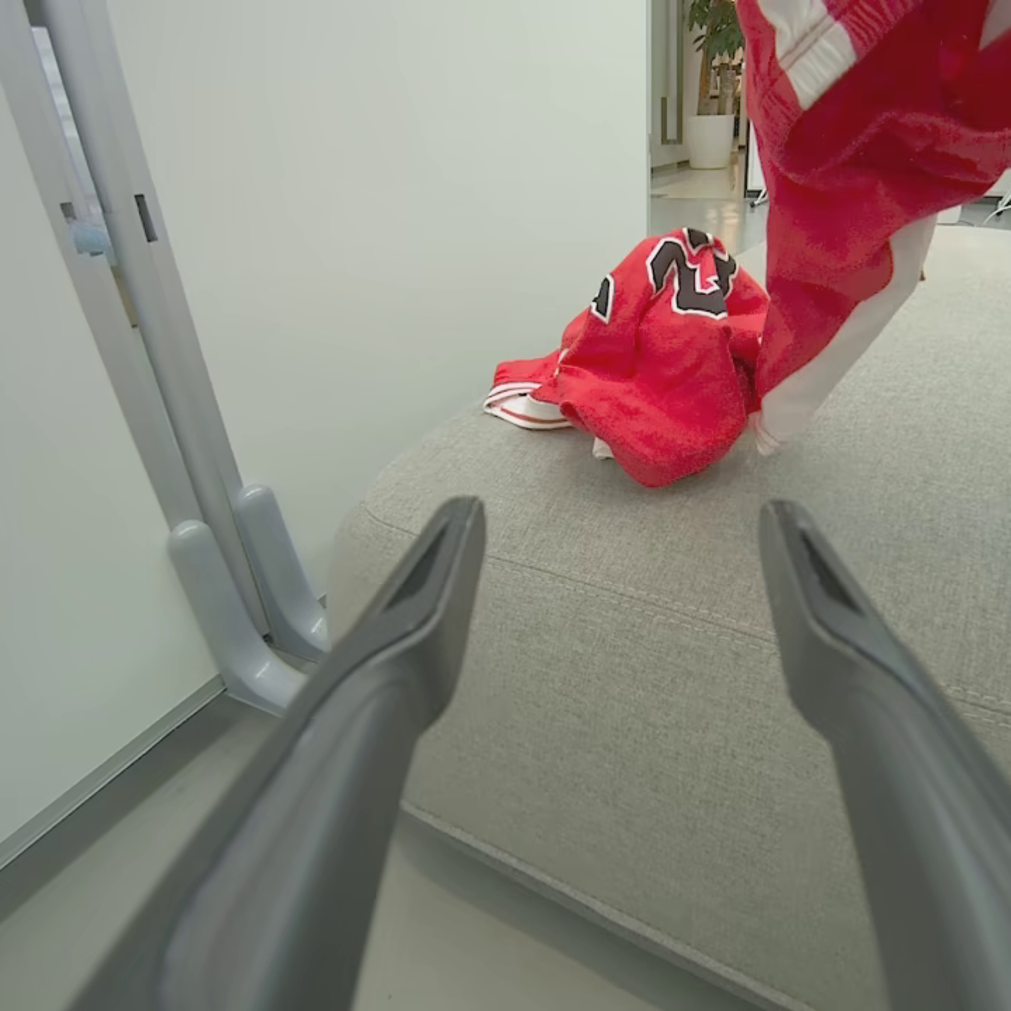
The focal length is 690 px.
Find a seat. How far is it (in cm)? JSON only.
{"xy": [966, 562], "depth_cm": 31.5}
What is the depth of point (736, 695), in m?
0.309
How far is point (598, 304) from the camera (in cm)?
36.8
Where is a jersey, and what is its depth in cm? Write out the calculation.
Pixel: (673, 351)
Edges: (588, 305), (719, 457)
Apparent size = √((719 - 588)² + (457 - 305)²) = 201 px
Real size ≈ 10.7 cm
Depth = focal length · real size / apparent size = 690 · 10.7 / 201 = 36.7 cm
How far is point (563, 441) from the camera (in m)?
0.433
